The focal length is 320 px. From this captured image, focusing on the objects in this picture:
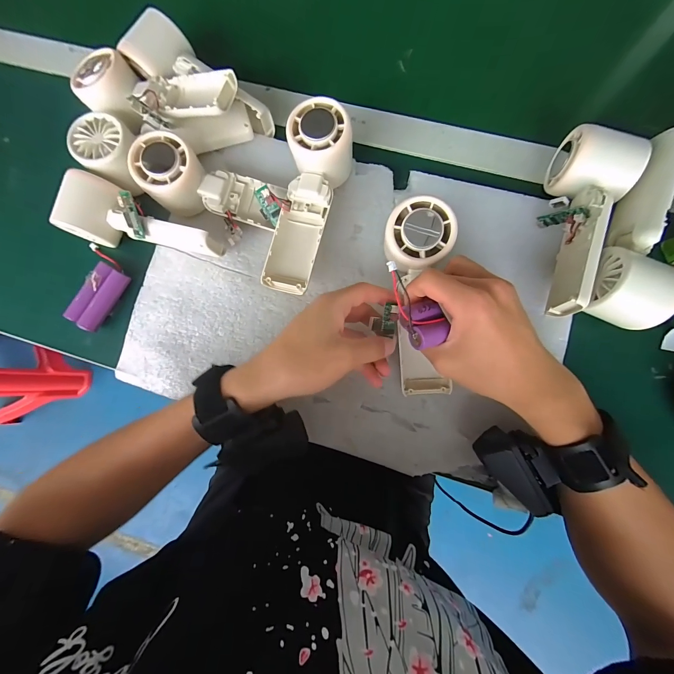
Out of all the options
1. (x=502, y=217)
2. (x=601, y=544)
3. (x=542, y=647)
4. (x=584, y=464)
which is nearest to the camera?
(x=584, y=464)

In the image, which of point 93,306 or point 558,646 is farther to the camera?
point 558,646

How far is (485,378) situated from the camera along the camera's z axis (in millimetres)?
225

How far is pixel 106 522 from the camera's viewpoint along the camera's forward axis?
0.803 feet

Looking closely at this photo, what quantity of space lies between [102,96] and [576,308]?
0.47 metres

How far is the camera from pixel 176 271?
1.048 ft

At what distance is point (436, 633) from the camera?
0.21 meters

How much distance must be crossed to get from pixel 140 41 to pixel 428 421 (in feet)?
1.50

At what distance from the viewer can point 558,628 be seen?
34.06 inches

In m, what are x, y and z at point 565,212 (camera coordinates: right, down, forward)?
(0.197, -0.107, 0.273)

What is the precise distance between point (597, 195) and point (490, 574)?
1150mm

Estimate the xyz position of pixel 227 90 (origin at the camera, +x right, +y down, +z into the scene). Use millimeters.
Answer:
(-97, -219, 281)

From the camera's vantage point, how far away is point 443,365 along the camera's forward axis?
0.778 feet

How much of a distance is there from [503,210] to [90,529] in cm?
44.1

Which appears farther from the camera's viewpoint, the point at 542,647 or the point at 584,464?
the point at 542,647

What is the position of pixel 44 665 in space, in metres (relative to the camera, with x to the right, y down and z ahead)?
(-0.144, 0.161, 0.156)

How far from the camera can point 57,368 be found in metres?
0.99

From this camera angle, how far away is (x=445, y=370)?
237 mm

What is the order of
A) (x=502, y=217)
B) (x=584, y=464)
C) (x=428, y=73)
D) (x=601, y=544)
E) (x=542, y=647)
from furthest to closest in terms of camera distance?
(x=542, y=647)
(x=428, y=73)
(x=502, y=217)
(x=601, y=544)
(x=584, y=464)

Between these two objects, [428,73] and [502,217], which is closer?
[502,217]

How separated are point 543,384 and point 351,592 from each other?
0.675 ft

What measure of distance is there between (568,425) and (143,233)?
14.61 inches

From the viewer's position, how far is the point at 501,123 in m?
0.75
